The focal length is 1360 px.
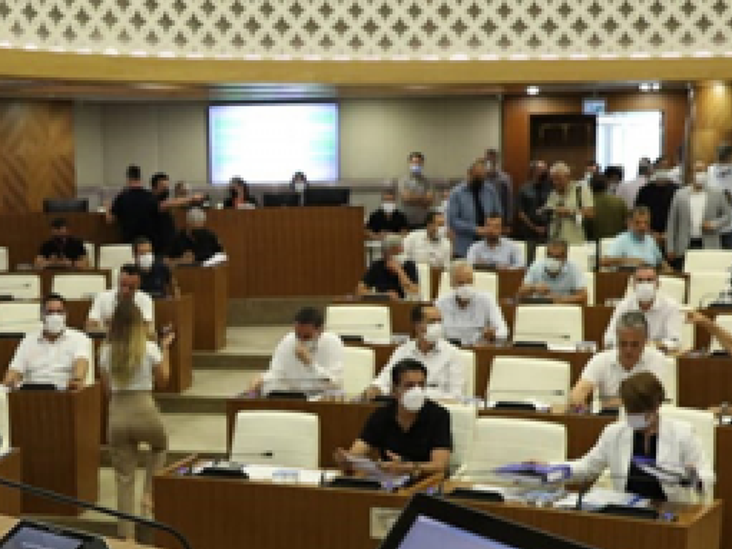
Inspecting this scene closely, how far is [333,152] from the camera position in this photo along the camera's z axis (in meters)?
19.1

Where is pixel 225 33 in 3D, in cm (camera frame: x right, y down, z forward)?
(-135, -230, 1307)

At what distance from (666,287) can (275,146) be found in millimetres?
8977

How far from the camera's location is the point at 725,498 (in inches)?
278

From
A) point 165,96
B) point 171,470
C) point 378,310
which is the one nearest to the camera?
point 171,470

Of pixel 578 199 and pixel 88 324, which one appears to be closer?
pixel 88 324

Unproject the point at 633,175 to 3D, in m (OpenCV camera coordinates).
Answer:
(3.59, -1.32, 19.11)

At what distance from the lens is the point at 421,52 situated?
13.7 metres

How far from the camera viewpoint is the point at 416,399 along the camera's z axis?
6837mm

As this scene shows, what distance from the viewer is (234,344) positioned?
40.3 feet

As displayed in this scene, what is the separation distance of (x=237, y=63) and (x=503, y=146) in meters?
7.20

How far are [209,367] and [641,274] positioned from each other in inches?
158

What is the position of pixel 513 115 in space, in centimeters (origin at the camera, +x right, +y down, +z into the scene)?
(202, -220, 1948)

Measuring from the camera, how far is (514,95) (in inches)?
765

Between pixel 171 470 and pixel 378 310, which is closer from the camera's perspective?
pixel 171 470

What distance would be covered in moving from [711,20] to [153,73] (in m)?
5.46

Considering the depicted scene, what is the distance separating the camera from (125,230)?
13.2m

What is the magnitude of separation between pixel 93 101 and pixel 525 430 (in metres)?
12.5

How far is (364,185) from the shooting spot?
755 inches

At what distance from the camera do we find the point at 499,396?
26.8 feet

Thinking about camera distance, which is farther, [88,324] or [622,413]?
[88,324]

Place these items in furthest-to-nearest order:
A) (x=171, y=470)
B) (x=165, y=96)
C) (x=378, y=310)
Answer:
(x=165, y=96) > (x=378, y=310) > (x=171, y=470)

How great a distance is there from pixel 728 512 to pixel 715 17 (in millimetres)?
7847
